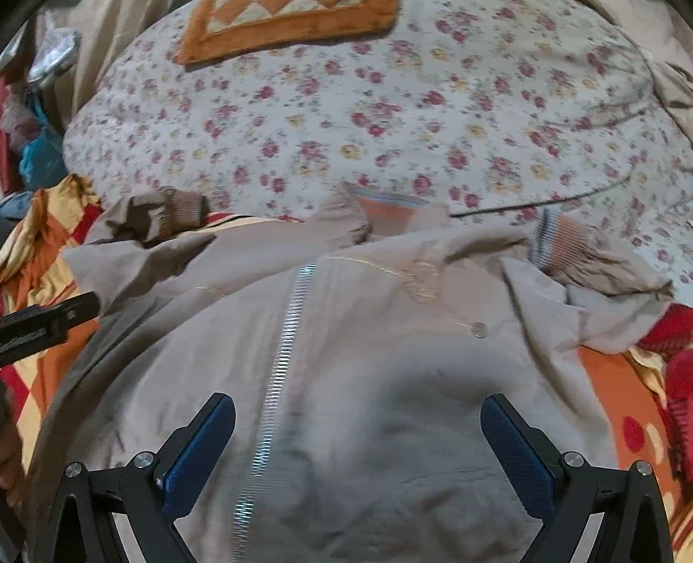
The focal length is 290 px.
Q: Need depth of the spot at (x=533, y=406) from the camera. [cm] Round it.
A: 15 cm
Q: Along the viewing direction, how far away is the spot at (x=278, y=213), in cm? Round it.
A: 41 cm
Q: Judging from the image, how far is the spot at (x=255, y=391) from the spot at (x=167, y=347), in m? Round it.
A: 0.07 m
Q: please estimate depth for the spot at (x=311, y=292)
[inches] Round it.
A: 8 in
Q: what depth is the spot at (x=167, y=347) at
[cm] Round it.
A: 17 cm
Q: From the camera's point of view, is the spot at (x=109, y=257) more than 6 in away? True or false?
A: true
